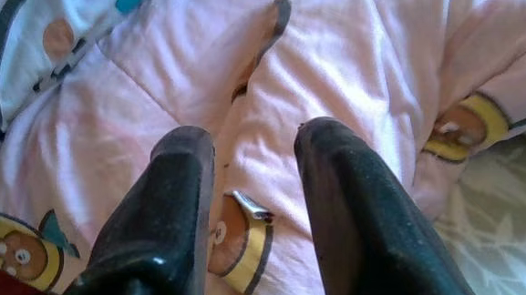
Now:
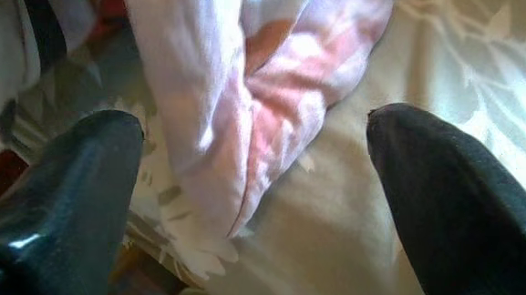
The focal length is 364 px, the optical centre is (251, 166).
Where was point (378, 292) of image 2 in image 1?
out of view
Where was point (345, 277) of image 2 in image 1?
out of view
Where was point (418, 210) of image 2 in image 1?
on the gripper
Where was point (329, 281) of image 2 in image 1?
out of view
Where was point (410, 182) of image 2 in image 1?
on the gripper
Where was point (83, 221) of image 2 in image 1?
on the gripper
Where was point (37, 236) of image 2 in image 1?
on the gripper
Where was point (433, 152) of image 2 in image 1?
on the gripper
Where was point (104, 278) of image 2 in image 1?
on the gripper
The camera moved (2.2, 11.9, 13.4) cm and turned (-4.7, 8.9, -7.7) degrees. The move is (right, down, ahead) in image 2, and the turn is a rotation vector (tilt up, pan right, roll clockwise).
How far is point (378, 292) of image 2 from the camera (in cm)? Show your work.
Match in image 1: out of view, so can't triangulate
Estimated depth ≈ 15.4 cm
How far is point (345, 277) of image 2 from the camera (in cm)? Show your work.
Match in image 1: out of view, so can't triangulate
Estimated depth ≈ 15.8 cm
